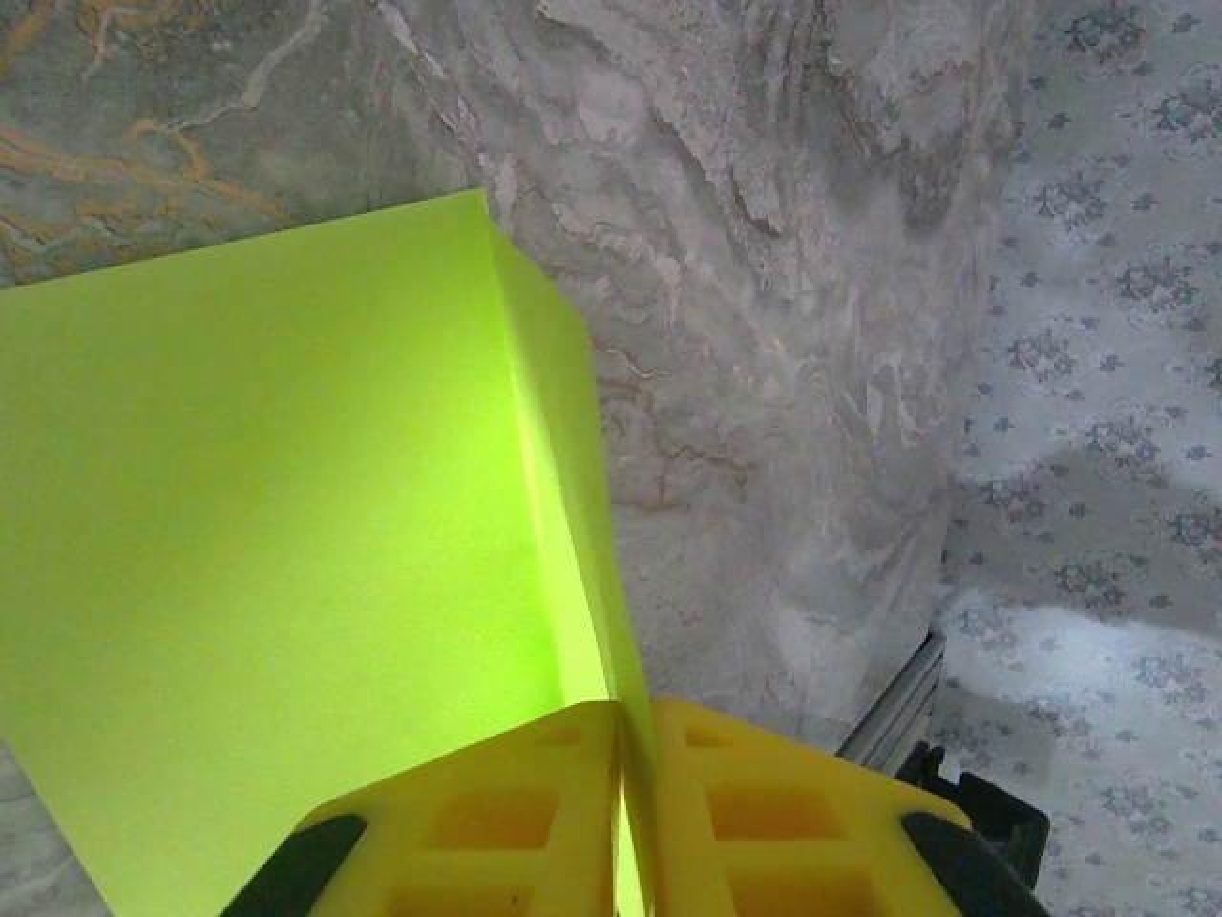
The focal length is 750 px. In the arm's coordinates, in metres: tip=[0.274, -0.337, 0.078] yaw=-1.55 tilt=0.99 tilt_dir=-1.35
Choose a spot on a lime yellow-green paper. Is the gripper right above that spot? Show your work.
Lime yellow-green paper: pixel (308, 558)
Spot straight below the gripper: (348, 619)
Error right in the picture ≈ -0.006 m
Error up in the picture ≈ 0.012 m
Picture right, in the arm's axes = (cos(yaw), sin(yaw)) = (cos(-1.55), sin(-1.55)) = (0.021, -1.000)
Picture up, in the arm's axes = (-sin(yaw), cos(yaw)) = (1.000, 0.021)
Move = error right × picture right + error up × picture up = -0.006 × (0.021, -1.000) + 0.012 × (1.000, 0.021) = (0.012, 0.006) m
Goal = tip + move = (0.274, -0.337) + (0.012, 0.006) = (0.286, -0.331) m
Distance to move = √(0.012² + 0.006²) = 0.013 m
Lined up (within 0.02 m)? 0.013 < 0.02, so yes
